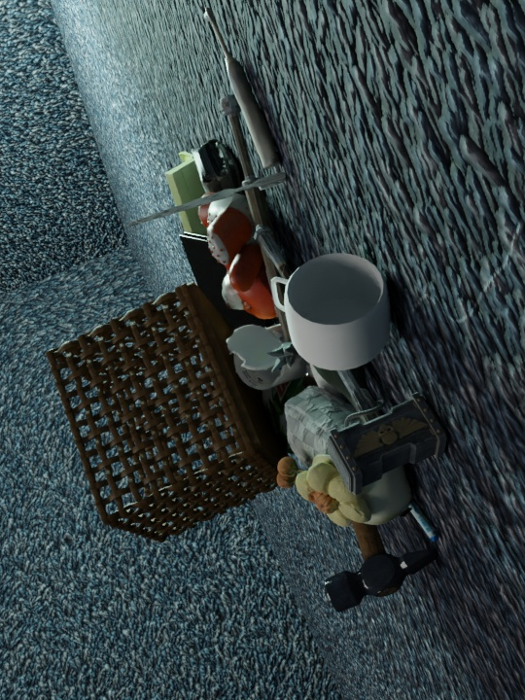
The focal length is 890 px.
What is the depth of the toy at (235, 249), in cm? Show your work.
Endpoints: (223, 198), (259, 318)
Real span ≈ 15.9 cm
Span in pixels = √((259 − 223)² + (318 − 198)²) = 125 px
Depth = focal length × real span / span in pixels = 890 × 15.9 / 125 = 113.2 cm
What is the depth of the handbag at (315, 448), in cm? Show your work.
Endpoints: (286, 402), (387, 522)
Real span ≈ 17.7 cm
Span in pixels = √((387 − 286)² + (522 − 402)²) = 157 px
Depth = focal length × real span / span in pixels = 890 × 17.7 / 157 = 100.3 cm
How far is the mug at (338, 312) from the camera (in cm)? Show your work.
Endpoints: (273, 303), (389, 303)
Real span ≈ 10.6 cm
Span in pixels = 389 − 273 = 116 px
Depth = focal length × real span / span in pixels = 890 × 10.6 / 116 = 81.3 cm
